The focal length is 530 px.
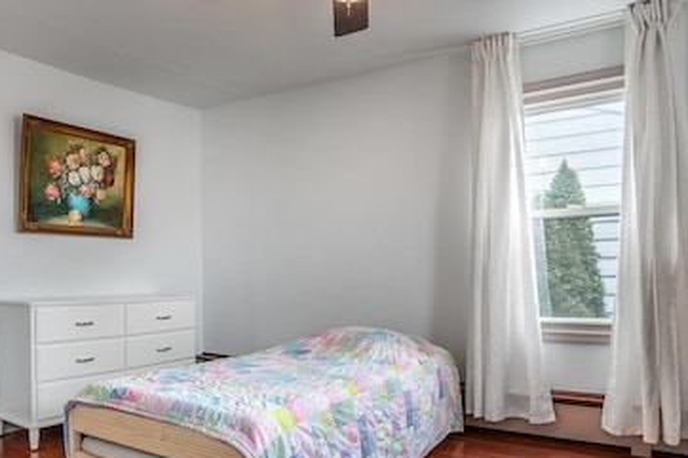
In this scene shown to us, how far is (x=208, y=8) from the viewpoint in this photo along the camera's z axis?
2.88 m

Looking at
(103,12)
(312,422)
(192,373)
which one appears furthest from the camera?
(103,12)

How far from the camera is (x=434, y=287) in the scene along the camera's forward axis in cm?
355

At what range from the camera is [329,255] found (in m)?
3.92

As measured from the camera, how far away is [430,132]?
366 cm

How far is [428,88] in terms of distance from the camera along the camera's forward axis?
3.70 m

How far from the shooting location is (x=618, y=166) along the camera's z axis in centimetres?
326

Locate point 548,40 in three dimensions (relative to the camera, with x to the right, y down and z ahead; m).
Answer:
(1.17, -1.08, 3.44)

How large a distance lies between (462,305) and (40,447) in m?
2.69

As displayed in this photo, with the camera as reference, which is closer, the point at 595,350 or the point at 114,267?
the point at 595,350

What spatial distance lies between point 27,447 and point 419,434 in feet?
7.25

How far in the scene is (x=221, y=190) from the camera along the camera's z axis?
14.7 feet

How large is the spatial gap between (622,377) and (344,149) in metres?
2.22

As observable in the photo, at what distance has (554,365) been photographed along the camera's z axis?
327 cm

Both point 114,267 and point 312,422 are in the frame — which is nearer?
point 312,422

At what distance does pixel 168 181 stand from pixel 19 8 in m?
1.76

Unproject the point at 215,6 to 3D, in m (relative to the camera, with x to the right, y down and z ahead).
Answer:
(-0.69, -1.15, 2.86)

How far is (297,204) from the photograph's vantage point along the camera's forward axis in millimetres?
4073

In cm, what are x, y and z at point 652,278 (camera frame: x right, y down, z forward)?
(155, 27, 291)

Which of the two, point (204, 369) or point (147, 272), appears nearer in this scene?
point (204, 369)

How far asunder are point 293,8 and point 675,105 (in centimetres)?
200

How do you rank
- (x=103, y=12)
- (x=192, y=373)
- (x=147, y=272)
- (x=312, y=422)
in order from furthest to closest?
(x=147, y=272), (x=103, y=12), (x=192, y=373), (x=312, y=422)

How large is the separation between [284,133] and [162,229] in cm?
124
